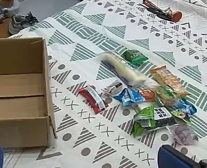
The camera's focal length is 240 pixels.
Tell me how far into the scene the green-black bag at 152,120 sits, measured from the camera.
16.6 in

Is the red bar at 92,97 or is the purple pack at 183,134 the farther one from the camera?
the red bar

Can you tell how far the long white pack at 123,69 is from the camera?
21.7 in

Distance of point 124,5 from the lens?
32.2 in

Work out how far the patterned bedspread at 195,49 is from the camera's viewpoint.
27.6 in

